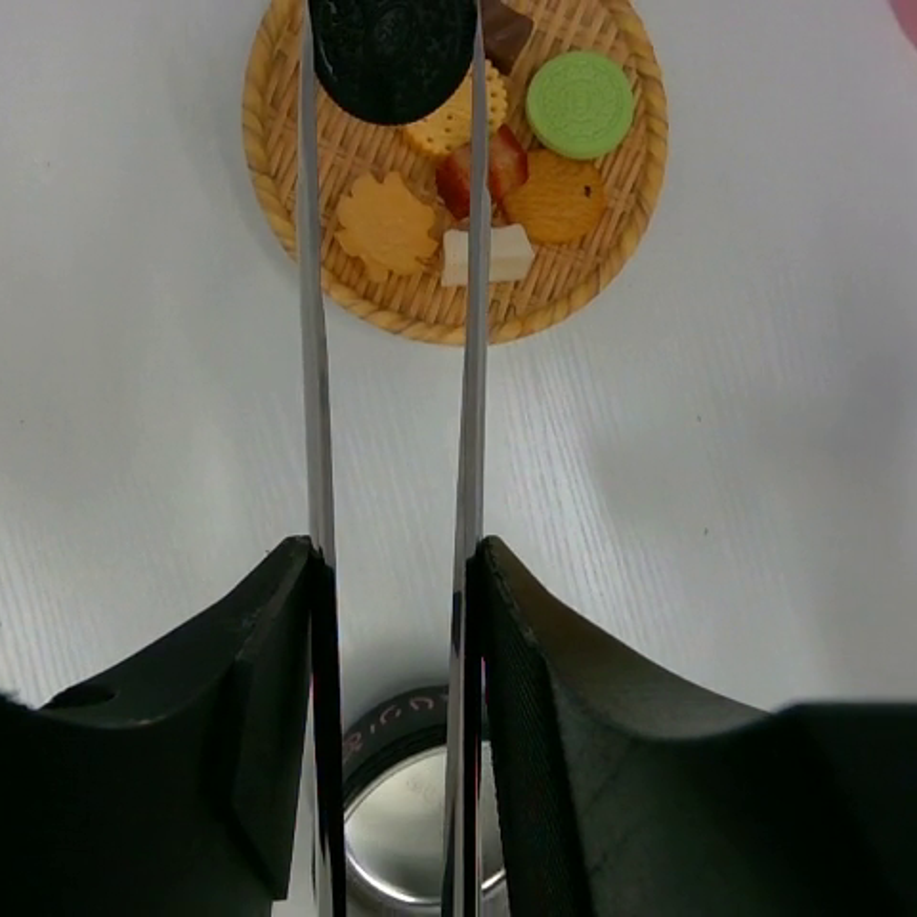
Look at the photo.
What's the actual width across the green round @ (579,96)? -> 45mm
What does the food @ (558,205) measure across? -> About 34mm.
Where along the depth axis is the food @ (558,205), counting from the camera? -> Roughly 315mm from the viewpoint.
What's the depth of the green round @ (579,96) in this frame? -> It's about 308mm away.
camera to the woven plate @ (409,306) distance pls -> It's about 313mm away.
